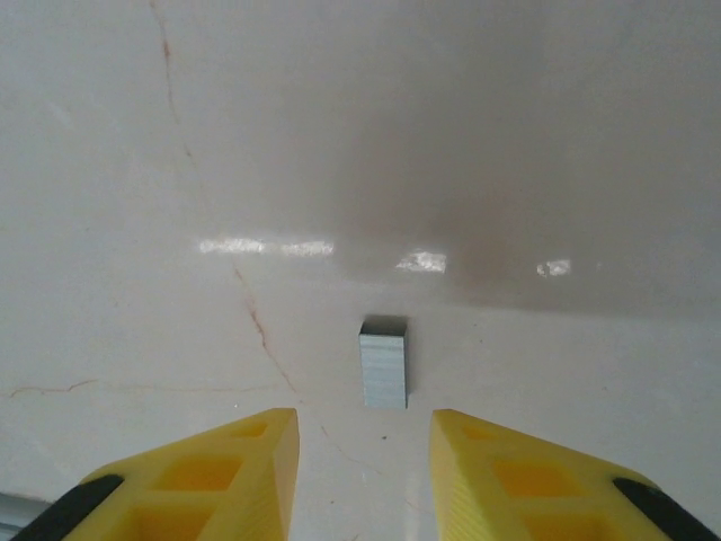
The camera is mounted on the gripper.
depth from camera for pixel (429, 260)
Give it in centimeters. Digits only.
11.1

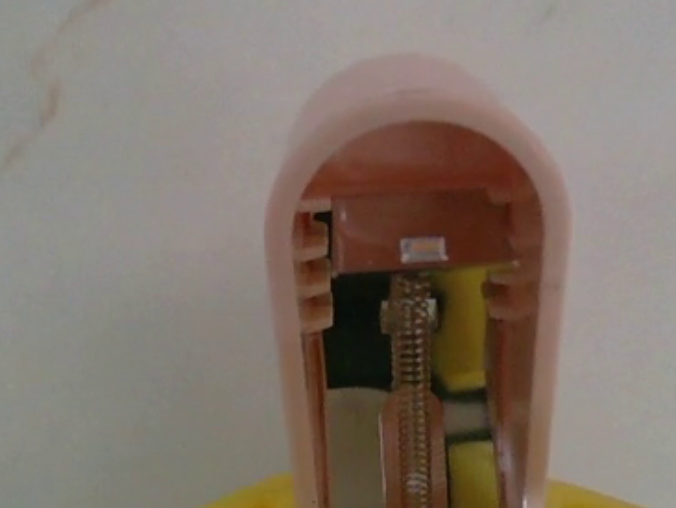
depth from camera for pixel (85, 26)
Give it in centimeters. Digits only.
12.6

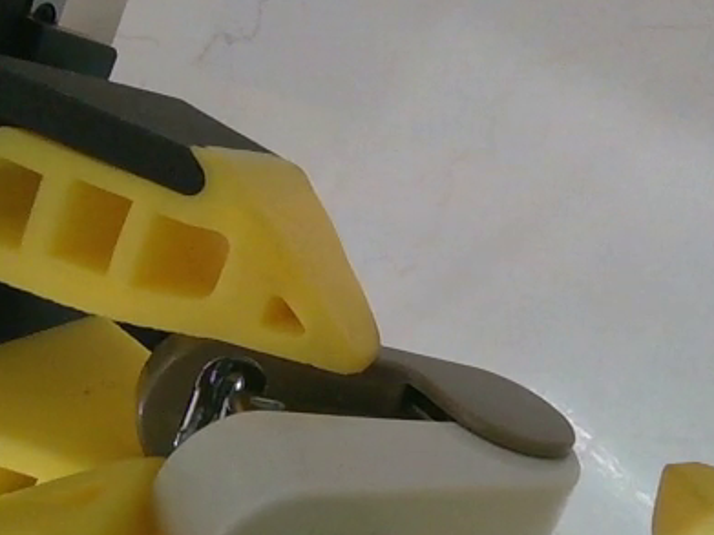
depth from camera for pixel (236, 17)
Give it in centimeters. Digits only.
47.8

